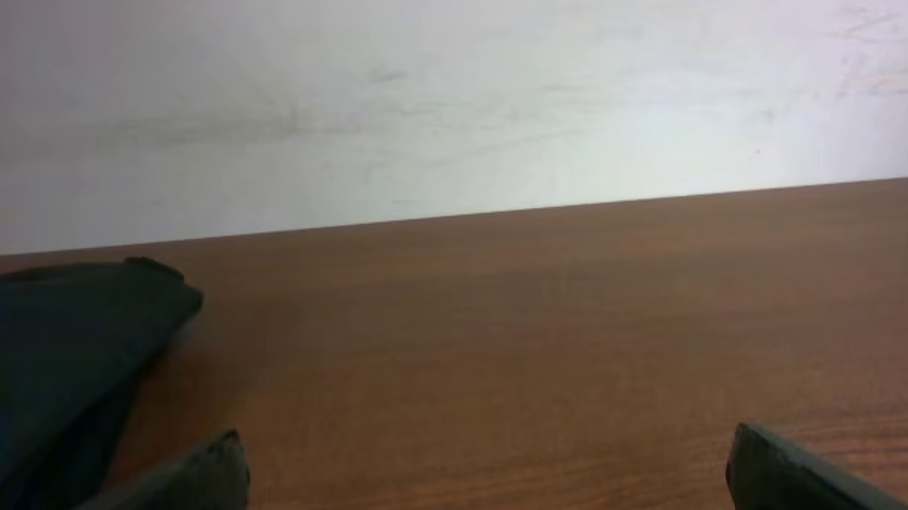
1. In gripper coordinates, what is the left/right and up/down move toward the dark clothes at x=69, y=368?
left by 0.223 m; down by 0.086 m
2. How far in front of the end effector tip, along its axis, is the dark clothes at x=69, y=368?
0.141 m
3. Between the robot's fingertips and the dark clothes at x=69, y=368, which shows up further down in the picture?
the robot's fingertips
